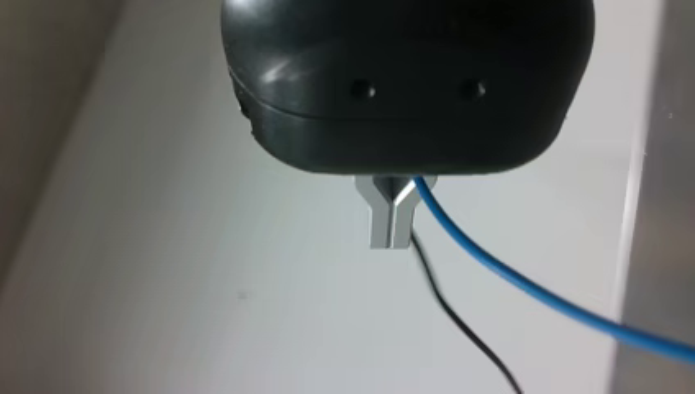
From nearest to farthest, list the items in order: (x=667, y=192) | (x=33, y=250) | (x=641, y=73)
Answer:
(x=667, y=192) < (x=641, y=73) < (x=33, y=250)

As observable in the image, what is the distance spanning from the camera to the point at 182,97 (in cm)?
58.8

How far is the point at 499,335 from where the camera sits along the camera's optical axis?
0.318 metres

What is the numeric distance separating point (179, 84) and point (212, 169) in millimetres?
149

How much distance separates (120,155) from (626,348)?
55.9cm

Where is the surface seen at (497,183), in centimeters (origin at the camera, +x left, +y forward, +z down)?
(-10.3, 35.7, -2.1)

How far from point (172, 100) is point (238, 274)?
0.261 metres

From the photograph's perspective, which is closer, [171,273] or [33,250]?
[171,273]

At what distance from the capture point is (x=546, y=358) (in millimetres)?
298

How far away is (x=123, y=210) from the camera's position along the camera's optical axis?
56.3 cm

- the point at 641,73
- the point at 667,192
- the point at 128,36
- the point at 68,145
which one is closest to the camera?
the point at 667,192

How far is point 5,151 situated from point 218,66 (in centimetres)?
27.2

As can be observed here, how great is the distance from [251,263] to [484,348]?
0.726 ft

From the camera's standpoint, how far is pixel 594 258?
0.306 m

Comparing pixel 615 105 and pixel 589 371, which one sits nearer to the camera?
pixel 589 371

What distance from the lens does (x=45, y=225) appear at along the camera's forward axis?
602 mm

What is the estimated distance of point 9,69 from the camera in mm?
576

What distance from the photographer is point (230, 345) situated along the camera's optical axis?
42.9cm

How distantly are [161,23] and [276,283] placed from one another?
1.428 feet

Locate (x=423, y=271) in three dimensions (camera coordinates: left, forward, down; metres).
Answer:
(-0.051, 0.360, 0.043)

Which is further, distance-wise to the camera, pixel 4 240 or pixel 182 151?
pixel 4 240

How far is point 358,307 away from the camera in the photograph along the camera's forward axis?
37.8cm

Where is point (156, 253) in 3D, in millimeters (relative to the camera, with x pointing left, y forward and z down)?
(202, 514, 42)
